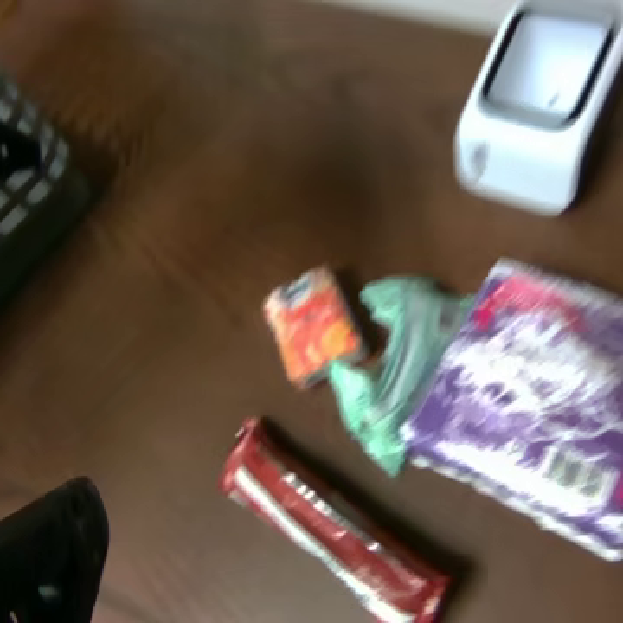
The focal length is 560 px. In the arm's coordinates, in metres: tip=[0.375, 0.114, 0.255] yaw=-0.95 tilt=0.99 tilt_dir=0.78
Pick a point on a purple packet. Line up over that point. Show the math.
Purple packet: at (552, 421)
Going straight down, the gripper lands at: (483, 607)
Gap right in the image ≈ 0.047 m
Gap up in the image ≈ 0.078 m
Image right, in the arm's axes = (cos(yaw), sin(yaw)) = (cos(-0.95), sin(-0.95)) = (0.582, -0.813)
Image up, in the arm's axes = (-sin(yaw), cos(yaw)) = (0.813, 0.582)
Move = gap right × image right + gap up × image up = 0.047 × (0.582, -0.813) + 0.078 × (0.813, 0.582) = (0.091, 0.007) m
Target = tip + move = (0.375, 0.114) + (0.091, 0.007) = (0.466, 0.121) m
Length of the move = √(0.091² + 0.007²) = 0.091 m
Already lined up (within 0.02 m)? 0.091 ≥ 0.02, so no
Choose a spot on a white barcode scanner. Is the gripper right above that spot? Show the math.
White barcode scanner: at (559, 44)
Going straight down, the gripper lands at: (483, 607)
Gap right in the image ≈ 0.090 m
Gap up in the image ≈ 0.324 m
Image right, in the arm's axes = (cos(yaw), sin(yaw)) = (cos(-0.95), sin(-0.95)) = (0.582, -0.813)
Image up, in the arm's axes = (-sin(yaw), cos(yaw)) = (0.813, 0.582)
Move = gap right × image right + gap up × image up = 0.090 × (0.582, -0.813) + 0.324 × (0.813, 0.582) = (0.316, 0.115) m
Target = tip + move = (0.375, 0.114) + (0.316, 0.115) = (0.691, 0.229) m
Length of the move = √(0.316² + 0.115²) = 0.336 m
Lined up (within 0.02 m)? 0.336 ≥ 0.02, so no
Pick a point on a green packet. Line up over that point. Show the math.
Green packet: at (421, 314)
Going straight down, the gripper lands at: (483, 607)
Gap right in the image ≈ -0.019 m
Gap up in the image ≈ 0.160 m
Image right, in the arm's axes = (cos(yaw), sin(yaw)) = (cos(-0.95), sin(-0.95)) = (0.582, -0.813)
Image up, in the arm's axes = (-sin(yaw), cos(yaw)) = (0.813, 0.582)
Move = gap right × image right + gap up × image up = -0.019 × (0.582, -0.813) + 0.160 × (0.813, 0.582) = (0.119, 0.109) m
Target = tip + move = (0.375, 0.114) + (0.119, 0.109) = (0.494, 0.223) m
Length of the move = √(0.119² + 0.109²) = 0.161 m
Already lined up (within 0.02 m)? 0.161 ≥ 0.02, so no
